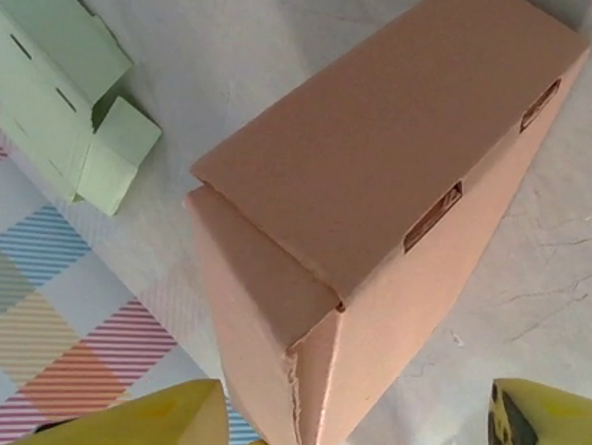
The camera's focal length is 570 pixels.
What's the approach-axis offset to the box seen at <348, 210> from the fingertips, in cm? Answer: 3.1 cm
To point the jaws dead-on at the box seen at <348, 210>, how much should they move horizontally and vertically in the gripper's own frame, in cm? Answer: 0.1 cm left / 2.0 cm up
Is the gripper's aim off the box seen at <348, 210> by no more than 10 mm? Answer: No
